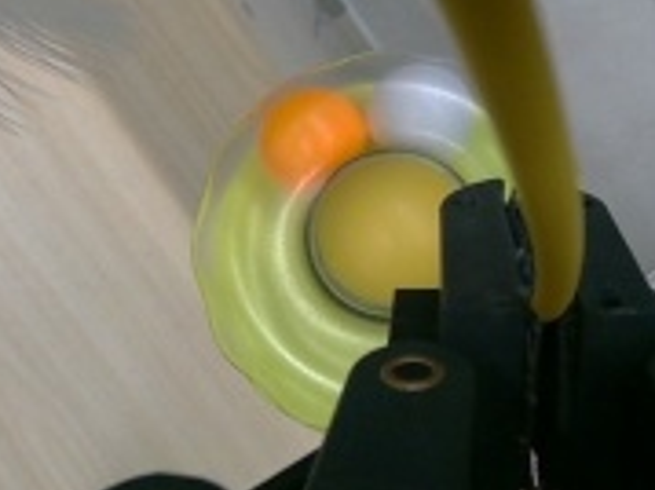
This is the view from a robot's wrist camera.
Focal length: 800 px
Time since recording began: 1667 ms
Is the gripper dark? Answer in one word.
Yes
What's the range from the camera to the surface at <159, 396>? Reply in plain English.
In camera coordinates, the surface at <159, 396> has a depth of 43.7 cm.
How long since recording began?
1667 ms
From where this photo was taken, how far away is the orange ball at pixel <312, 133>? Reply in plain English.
The range from the camera to the orange ball at pixel <312, 133> is 16.4 cm.
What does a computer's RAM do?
RAM temporarily holds the data and programs a computer is using.
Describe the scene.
A black gripper holds a curved yellow object in front of a yellow-green, see-through dish. An orange ball and a blurry pale object are at the far side of the dish. The surface on the left looks like light wood, and there is a grey area on the right.
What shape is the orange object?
The orange object is round, like a ball.
